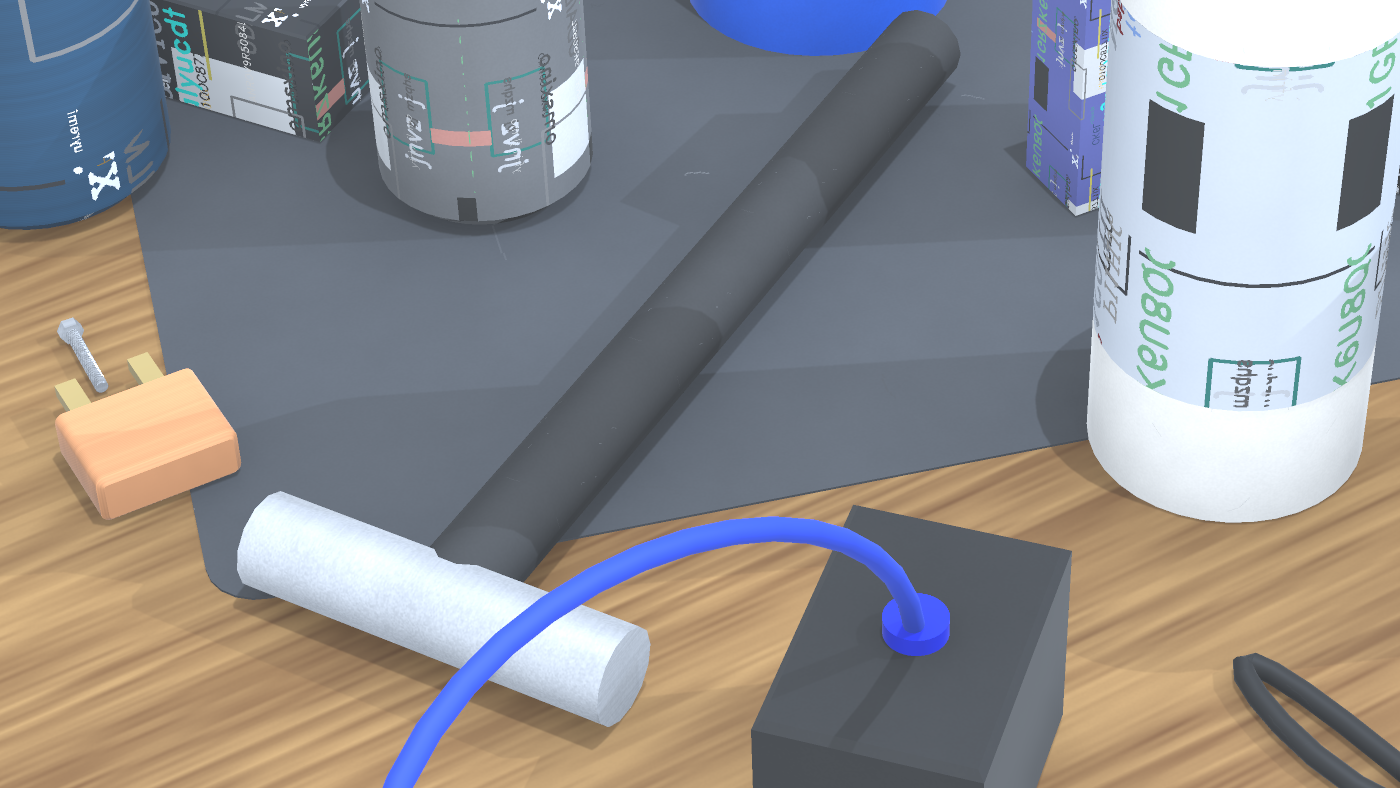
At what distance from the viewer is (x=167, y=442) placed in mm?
920

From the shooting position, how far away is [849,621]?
0.80m

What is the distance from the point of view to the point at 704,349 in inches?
37.11

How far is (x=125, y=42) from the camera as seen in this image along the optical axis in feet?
3.26

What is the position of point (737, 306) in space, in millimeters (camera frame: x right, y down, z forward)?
(11, -25, 955)

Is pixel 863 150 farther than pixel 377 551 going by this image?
Yes

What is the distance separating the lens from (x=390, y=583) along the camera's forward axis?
0.86 m

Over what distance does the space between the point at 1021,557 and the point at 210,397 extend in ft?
0.82

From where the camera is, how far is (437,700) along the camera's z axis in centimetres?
61.1

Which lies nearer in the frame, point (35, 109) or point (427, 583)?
point (427, 583)

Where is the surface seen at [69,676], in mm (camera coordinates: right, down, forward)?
(-164, 74, 876)

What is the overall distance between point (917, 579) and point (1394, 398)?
0.663 feet

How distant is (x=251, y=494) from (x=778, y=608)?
152mm

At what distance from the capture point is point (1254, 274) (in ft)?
2.78

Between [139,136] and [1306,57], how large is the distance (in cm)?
37.8

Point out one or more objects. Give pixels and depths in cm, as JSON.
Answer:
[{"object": "hammer", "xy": [598, 422], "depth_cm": 90.8}]

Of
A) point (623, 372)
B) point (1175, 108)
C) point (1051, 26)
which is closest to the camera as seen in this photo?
point (1175, 108)

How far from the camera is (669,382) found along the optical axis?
92.9 cm
